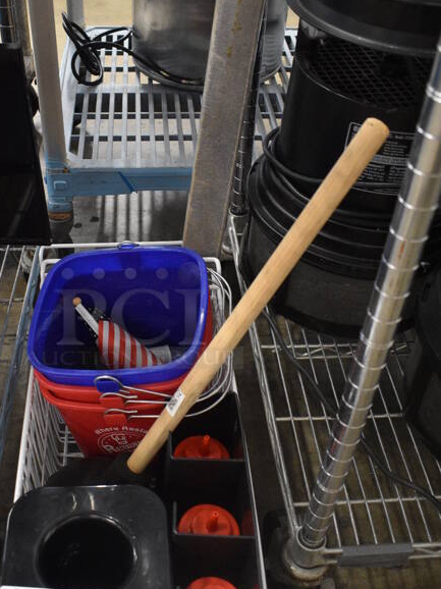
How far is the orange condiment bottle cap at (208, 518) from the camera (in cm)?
80.2
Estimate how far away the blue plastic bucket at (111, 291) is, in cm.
99.8
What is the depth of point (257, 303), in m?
0.698
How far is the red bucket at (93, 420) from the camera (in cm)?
87.6
